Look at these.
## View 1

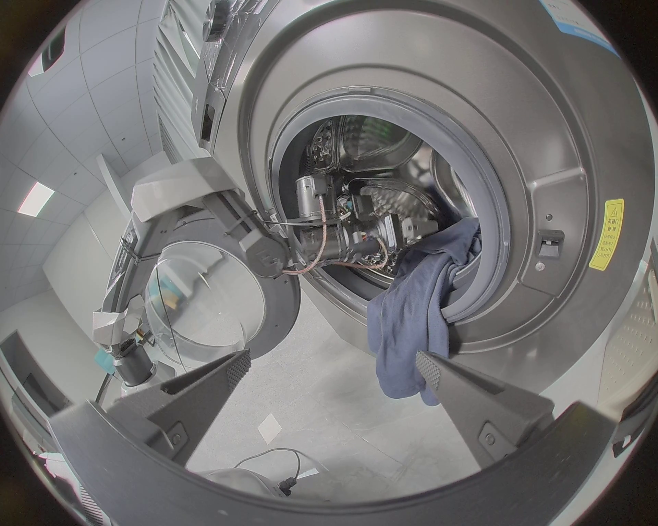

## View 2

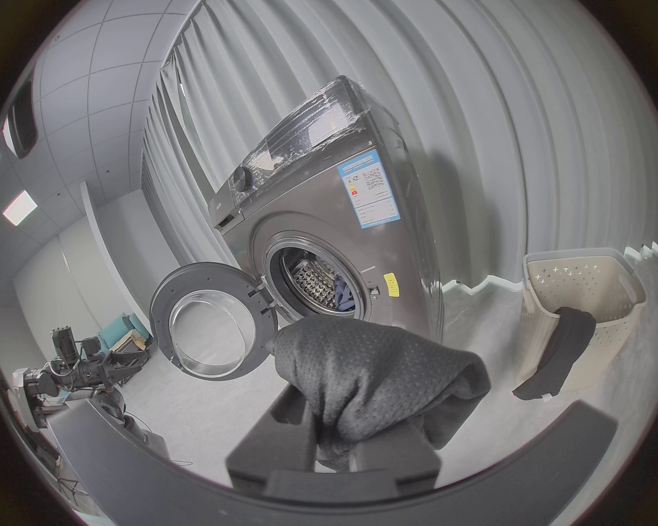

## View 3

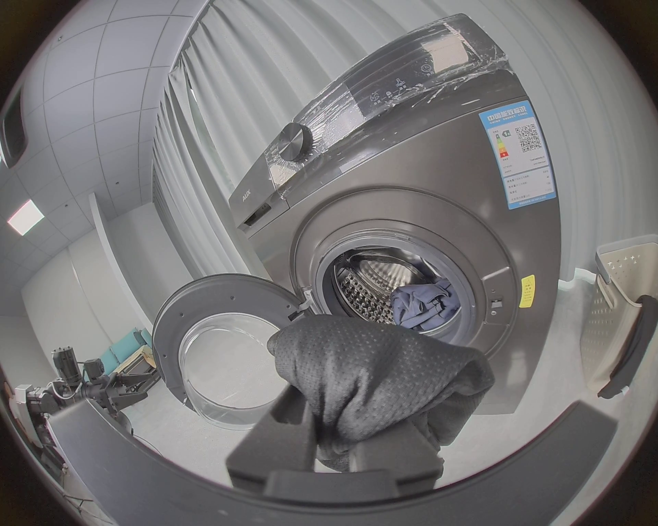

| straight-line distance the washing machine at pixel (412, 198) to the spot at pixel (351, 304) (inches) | 14 |
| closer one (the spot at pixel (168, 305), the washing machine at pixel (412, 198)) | washing machine at pixel (412, 198) |
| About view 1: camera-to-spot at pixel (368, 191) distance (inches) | 20 |
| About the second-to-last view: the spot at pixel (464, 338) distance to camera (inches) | 23 |
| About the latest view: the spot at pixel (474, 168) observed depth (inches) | 6 |
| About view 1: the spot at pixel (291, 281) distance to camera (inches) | 15 |
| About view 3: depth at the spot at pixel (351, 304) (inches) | 19 |
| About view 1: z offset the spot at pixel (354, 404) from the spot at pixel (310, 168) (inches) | 7 |
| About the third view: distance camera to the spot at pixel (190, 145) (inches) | 43 |
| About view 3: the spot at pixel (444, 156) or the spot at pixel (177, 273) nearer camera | spot at pixel (444, 156) |
